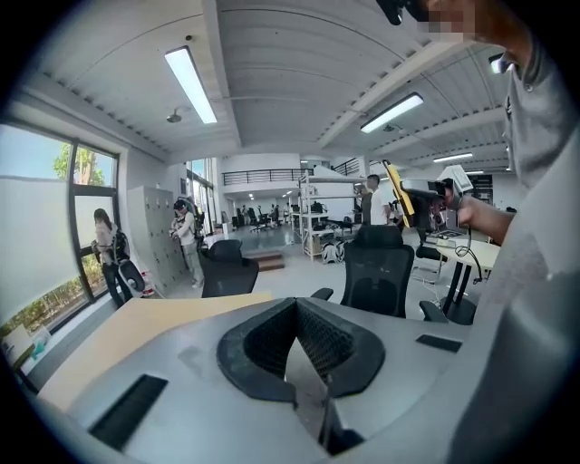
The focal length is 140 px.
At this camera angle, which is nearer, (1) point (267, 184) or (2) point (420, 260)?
(2) point (420, 260)

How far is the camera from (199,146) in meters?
2.50

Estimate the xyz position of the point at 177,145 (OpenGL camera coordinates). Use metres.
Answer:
(-2.593, 1.991, -2.194)

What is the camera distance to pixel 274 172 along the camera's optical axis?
479.4cm

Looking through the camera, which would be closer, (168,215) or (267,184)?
(168,215)

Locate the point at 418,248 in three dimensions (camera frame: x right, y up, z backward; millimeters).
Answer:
(1962, -220, -1744)

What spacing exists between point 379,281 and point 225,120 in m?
3.14

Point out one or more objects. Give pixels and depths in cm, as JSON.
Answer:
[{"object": "utility knife", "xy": [400, 188], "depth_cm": 23.1}]

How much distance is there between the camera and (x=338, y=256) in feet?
9.37

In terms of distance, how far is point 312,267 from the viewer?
278.3 cm

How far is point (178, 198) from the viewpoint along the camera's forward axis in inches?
118.04

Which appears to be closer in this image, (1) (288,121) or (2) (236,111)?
(2) (236,111)

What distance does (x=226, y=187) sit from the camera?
15.329ft

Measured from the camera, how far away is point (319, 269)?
2686mm

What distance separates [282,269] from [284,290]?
29.44 inches

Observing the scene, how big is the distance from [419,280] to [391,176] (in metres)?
2.45

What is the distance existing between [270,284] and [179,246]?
2.17 meters

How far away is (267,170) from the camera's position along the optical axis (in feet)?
15.47
